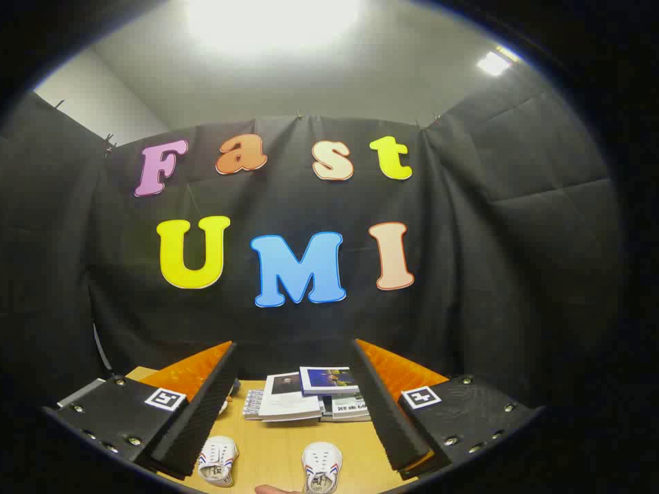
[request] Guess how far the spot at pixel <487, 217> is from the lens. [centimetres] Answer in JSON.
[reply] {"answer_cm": 77.7}
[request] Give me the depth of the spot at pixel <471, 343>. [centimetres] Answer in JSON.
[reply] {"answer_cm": 73.0}
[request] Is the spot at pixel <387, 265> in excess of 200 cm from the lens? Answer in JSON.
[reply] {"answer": false}
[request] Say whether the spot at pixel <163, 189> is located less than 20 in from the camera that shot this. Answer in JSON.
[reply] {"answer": false}
